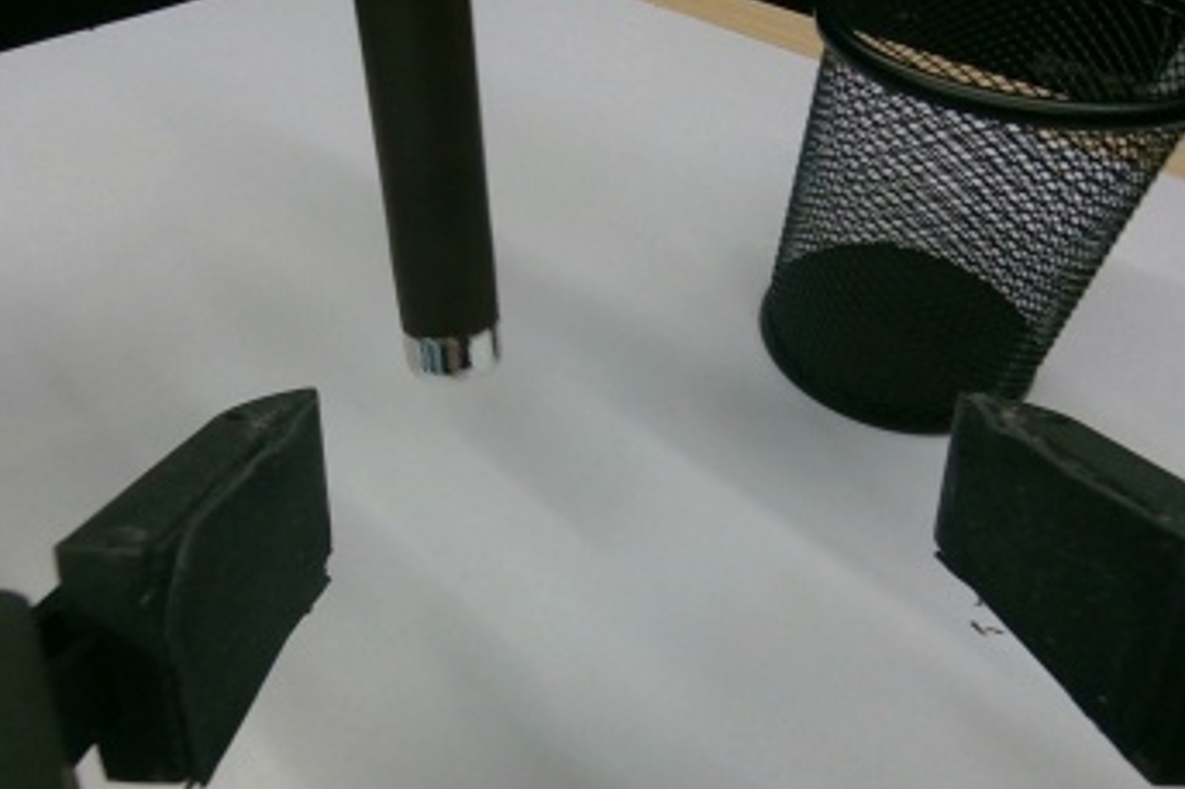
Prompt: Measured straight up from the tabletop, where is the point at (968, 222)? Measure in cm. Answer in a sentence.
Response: Relative to the tabletop, the height of the point at (968, 222) is 6.5 cm.

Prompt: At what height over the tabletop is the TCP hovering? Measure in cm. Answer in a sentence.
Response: The fingertips are 7.7 cm off the tabletop.

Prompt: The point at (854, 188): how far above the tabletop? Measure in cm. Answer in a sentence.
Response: Relative to the tabletop, the height of the point at (854, 188) is 6.2 cm.

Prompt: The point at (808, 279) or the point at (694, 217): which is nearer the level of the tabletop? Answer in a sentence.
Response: The one that's lower is the point at (694, 217).

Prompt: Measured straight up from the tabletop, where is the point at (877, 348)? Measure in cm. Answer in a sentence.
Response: Measured up from the tabletop, the point at (877, 348) is at 2.2 cm.

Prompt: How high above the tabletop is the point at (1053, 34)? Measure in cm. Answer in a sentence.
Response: Measured up from the tabletop, the point at (1053, 34) is at 8.7 cm.

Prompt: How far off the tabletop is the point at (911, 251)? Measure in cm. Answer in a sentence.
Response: The point at (911, 251) is 5.3 cm above the tabletop.

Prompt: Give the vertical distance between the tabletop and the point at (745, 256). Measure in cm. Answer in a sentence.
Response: Measured up from the tabletop, the point at (745, 256) is at 0.0 cm.

